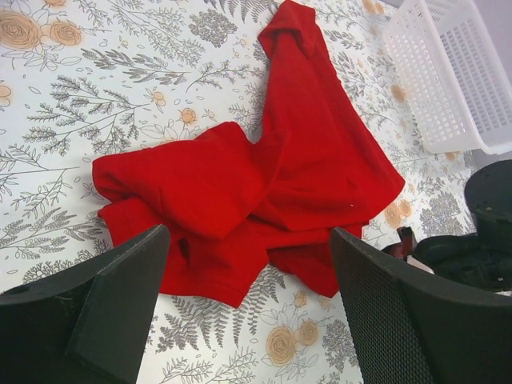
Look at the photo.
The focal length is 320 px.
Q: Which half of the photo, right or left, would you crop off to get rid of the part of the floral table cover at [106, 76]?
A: left
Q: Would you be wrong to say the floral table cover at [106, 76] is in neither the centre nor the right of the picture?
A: no
